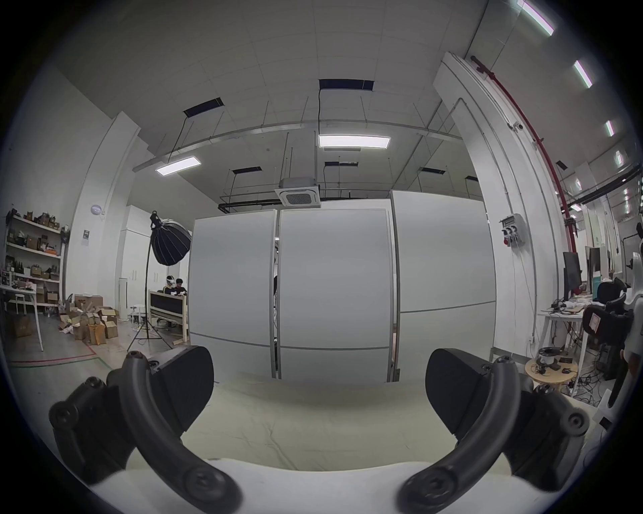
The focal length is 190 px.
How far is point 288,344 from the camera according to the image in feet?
4.945

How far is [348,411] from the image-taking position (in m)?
0.768

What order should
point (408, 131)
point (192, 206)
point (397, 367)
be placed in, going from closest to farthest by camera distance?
point (397, 367), point (408, 131), point (192, 206)

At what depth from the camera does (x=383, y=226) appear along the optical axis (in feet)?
5.312

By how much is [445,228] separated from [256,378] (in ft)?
6.671

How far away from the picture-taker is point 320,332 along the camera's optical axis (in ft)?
4.956

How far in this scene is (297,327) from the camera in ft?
5.019

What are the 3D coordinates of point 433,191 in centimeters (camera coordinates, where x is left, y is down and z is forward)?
(-529.3, -316.8, 770.3)

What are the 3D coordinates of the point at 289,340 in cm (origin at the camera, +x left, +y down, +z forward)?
(27.8, 71.0, 151.3)

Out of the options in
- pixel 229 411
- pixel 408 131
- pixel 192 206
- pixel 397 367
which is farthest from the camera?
pixel 192 206

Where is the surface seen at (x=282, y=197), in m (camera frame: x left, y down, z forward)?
(1.048, -1.586, 4.807)

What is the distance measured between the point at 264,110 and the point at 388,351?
5.641 metres

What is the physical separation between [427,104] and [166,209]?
30.165 ft

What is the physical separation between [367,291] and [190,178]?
29.022 feet

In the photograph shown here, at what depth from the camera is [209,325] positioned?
1.572 meters

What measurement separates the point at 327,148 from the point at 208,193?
244.41 inches

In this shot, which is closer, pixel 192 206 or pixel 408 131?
pixel 408 131

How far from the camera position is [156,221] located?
2308 mm

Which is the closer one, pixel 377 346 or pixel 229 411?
pixel 229 411

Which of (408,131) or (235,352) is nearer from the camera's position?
(235,352)

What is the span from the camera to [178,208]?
245.39 inches

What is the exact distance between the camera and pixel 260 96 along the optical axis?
341.2 cm

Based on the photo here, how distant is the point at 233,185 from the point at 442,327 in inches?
350.04
